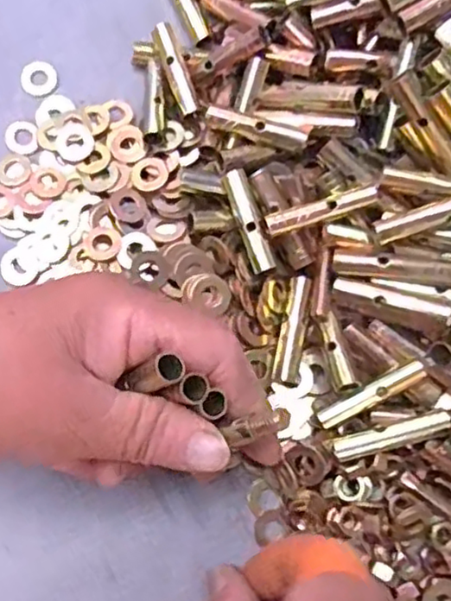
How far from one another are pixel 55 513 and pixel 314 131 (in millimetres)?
190

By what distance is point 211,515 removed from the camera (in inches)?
10.30

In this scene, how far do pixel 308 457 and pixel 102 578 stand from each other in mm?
96

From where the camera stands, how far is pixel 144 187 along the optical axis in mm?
284

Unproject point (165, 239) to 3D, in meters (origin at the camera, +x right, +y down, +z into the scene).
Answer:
(-0.027, -0.025, 0.277)

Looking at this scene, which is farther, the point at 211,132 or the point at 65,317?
the point at 211,132

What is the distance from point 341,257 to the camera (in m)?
0.269

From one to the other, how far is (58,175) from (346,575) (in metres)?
0.198

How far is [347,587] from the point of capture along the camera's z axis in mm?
199

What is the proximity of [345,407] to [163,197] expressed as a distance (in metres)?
0.115

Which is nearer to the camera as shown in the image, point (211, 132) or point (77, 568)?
point (77, 568)

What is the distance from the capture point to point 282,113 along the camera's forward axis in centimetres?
28.8

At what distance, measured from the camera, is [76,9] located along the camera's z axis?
0.313 metres

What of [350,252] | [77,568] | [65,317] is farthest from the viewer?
[350,252]

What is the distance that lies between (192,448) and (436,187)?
0.458 feet

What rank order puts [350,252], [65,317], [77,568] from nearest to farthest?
[65,317] → [77,568] → [350,252]

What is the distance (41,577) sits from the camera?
24.2 centimetres

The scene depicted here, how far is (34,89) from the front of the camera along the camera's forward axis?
30.1 cm

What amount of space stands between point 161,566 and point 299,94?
0.659 ft

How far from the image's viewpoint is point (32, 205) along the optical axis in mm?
280

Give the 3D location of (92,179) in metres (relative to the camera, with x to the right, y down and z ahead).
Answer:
(-0.060, -0.053, 0.285)

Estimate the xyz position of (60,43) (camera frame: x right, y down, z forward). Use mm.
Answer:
(-80, -121, 309)
